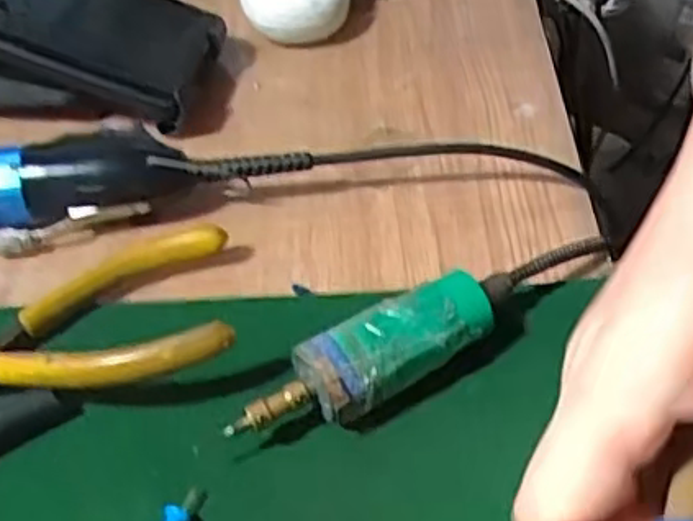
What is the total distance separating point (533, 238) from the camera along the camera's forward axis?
369 millimetres

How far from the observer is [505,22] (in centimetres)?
48.0

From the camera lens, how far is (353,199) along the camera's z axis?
1.282 ft

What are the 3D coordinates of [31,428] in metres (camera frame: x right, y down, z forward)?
(-0.101, 0.054, 0.311)

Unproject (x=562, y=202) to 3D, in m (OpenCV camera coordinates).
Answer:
(0.091, -0.024, 0.379)

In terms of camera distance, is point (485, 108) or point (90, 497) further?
point (485, 108)

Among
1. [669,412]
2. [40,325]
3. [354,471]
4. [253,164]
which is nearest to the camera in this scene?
[669,412]

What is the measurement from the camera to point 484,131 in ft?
1.39

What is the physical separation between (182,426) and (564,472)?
0.15 meters

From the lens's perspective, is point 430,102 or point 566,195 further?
point 430,102

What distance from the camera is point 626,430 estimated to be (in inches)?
7.59

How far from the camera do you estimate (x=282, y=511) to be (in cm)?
28.3

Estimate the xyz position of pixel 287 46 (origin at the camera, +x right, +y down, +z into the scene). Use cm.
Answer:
(-2.9, -10.8, 47.0)

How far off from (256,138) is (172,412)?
0.15 m

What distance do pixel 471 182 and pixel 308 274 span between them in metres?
0.08

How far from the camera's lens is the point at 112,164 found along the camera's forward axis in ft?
1.22

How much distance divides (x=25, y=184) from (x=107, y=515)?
0.468ft

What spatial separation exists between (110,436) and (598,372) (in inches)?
7.02

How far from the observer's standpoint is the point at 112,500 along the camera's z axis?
29.5 centimetres

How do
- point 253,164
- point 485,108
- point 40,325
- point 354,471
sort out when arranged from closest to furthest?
1. point 354,471
2. point 40,325
3. point 253,164
4. point 485,108

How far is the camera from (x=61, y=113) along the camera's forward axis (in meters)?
0.43

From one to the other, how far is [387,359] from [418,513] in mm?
49

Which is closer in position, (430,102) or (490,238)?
(490,238)
